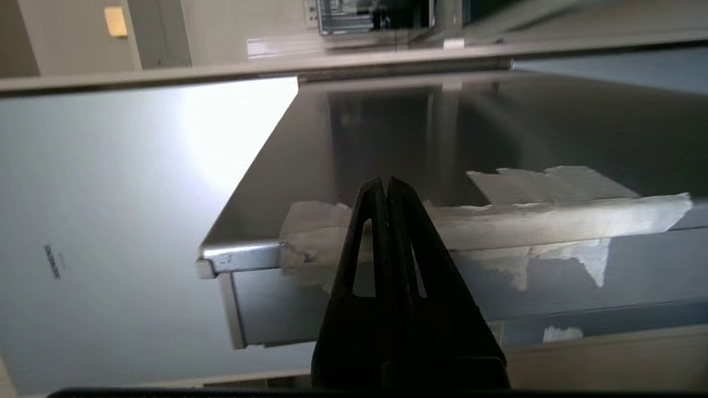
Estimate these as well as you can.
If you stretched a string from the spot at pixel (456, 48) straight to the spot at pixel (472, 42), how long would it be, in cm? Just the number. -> 3.2
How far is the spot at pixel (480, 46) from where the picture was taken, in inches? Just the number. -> 28.5
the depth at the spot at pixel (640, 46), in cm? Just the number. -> 71.9
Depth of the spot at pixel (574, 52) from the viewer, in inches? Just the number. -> 28.8
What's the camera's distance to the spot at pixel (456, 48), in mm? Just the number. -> 734
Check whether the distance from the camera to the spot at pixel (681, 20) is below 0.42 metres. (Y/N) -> N.
